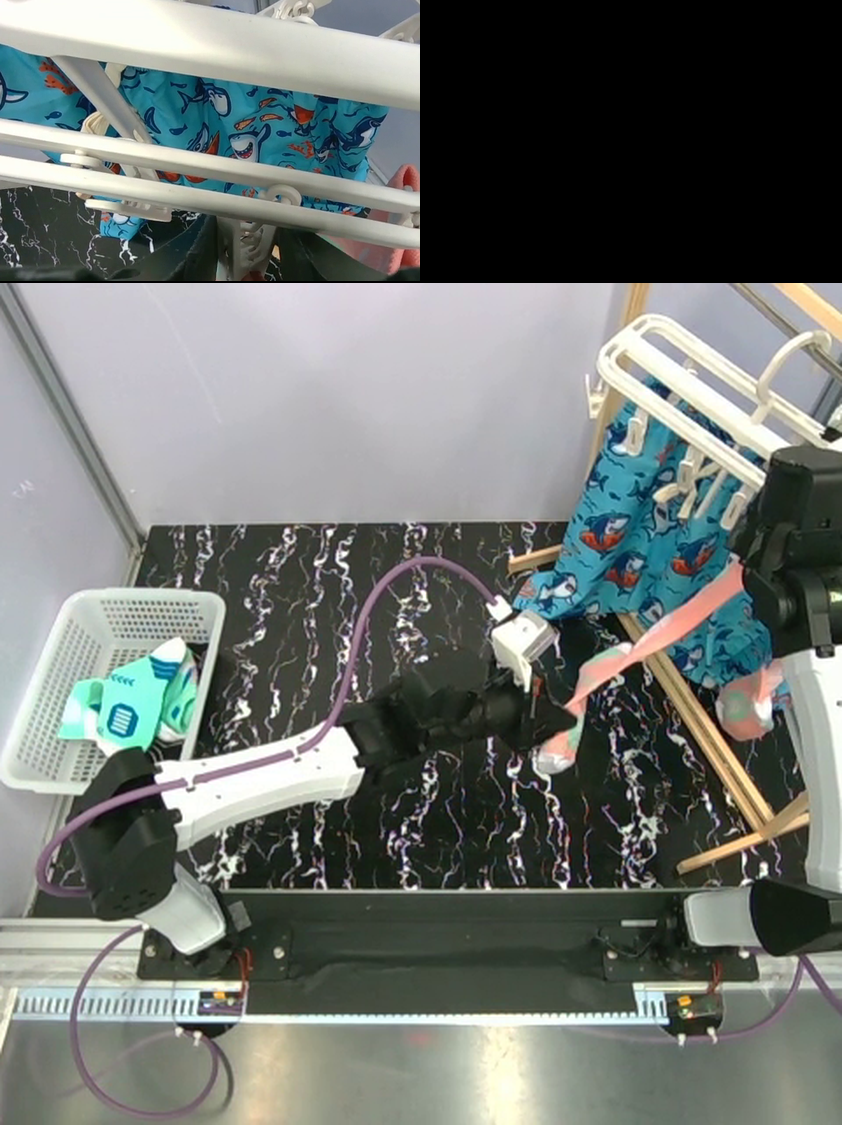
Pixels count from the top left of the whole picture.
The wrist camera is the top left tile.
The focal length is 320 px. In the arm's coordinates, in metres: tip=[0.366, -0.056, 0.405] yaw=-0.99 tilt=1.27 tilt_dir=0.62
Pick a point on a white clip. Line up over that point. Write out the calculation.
White clip: at (242, 254)
Spot straight below the gripper: (248, 214)
Offset right in the picture ≈ -0.001 m
Offset up in the picture ≈ -0.020 m
Picture right, in the arm's axes = (cos(yaw), sin(yaw)) = (cos(-0.99), sin(-0.99)) = (0.549, -0.836)
Picture up, in the arm's axes = (-sin(yaw), cos(yaw)) = (0.836, 0.549)
Move = offset right × picture right + offset up × picture up = -0.001 × (0.549, -0.836) + (-0.020) × (0.836, 0.549) = (-0.017, -0.010) m
Target = tip + move = (0.366, -0.056) + (-0.017, -0.010) = (0.349, -0.066) m
Length of the move = √((-0.017)² + (-0.010)²) = 0.01972 m
Already lined up (within 0.02 m)? 0.01972 < 0.02, so yes
